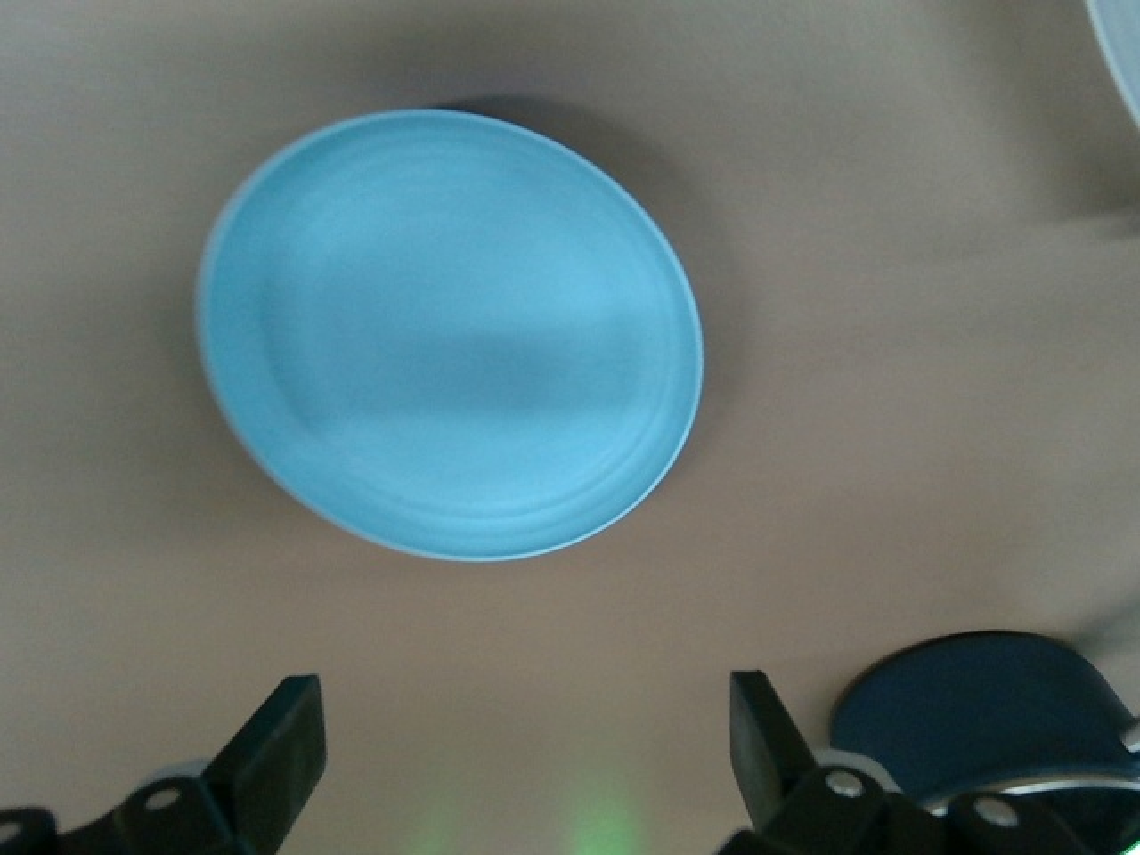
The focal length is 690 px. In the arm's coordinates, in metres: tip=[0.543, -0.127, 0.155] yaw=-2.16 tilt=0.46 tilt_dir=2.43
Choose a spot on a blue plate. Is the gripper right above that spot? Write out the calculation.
Blue plate: pixel (449, 332)
Where the gripper would land: (566, 367)
Gap right in the picture: about -0.050 m
Gap up in the picture: about 0.015 m
Picture right, in the arm's axes = (cos(yaw), sin(yaw)) = (cos(-2.16), sin(-2.16)) = (-0.556, -0.831)
Picture up, in the arm's axes = (-sin(yaw), cos(yaw)) = (0.831, -0.556)
Move = gap right * picture right + gap up * picture up = -0.050 * (-0.556, -0.831) + 0.015 * (0.831, -0.556) = (0.040, 0.033) m
New position = tip + move = (0.543, -0.127) + (0.040, 0.033) = (0.583, -0.094) m
Length of the move = sqrt(0.040^2 + 0.033^2) = 0.052 m
Lined up (within 0.02 m)? 0.052 >= 0.02, so no
